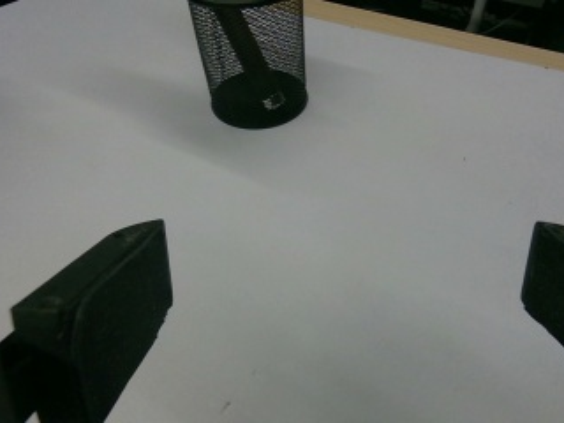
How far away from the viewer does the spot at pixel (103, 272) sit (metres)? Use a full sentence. Looking through the camera, the spot at pixel (103, 272) is about 0.066 m away.
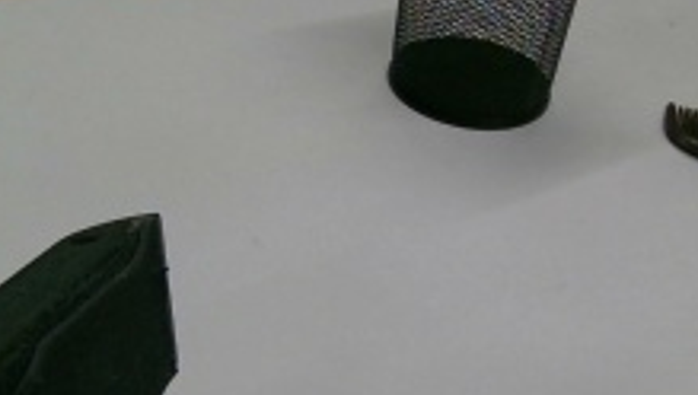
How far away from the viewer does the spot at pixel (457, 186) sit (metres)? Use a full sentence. Looking through the camera, the spot at pixel (457, 186) is about 0.290 m away.
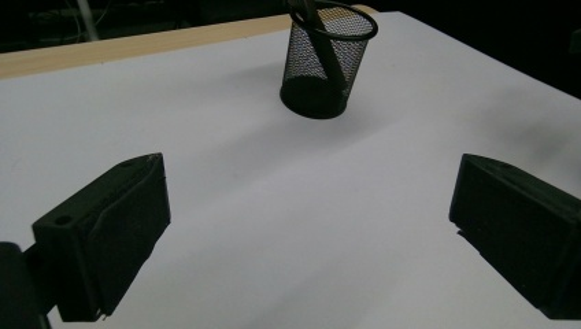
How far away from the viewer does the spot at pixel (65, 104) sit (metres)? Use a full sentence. Looking through the camera, the spot at pixel (65, 104) is about 0.293 m away.
